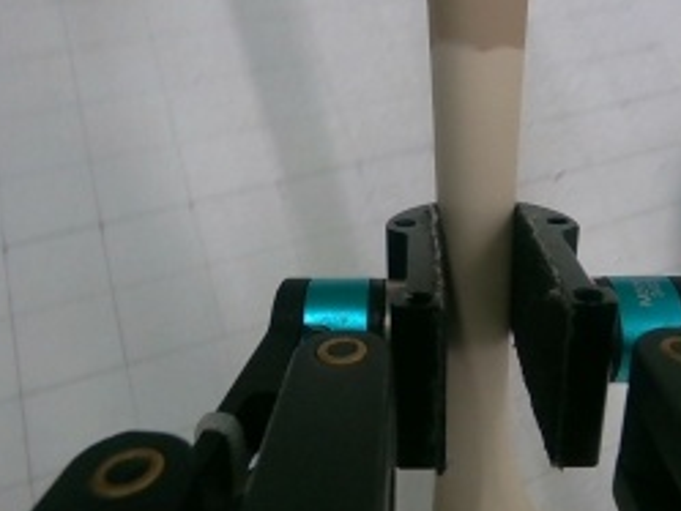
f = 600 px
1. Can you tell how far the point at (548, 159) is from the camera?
The point at (548, 159) sits about 0.18 m away.
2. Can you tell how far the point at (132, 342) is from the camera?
The point at (132, 342) sits about 0.16 m away.
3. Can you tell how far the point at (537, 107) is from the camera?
The point at (537, 107) sits about 0.19 m away.
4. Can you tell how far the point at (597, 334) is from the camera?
The point at (597, 334) sits about 0.07 m away.
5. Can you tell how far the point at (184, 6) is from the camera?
The point at (184, 6) sits about 0.20 m away.
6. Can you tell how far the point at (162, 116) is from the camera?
The point at (162, 116) sits about 0.18 m away.
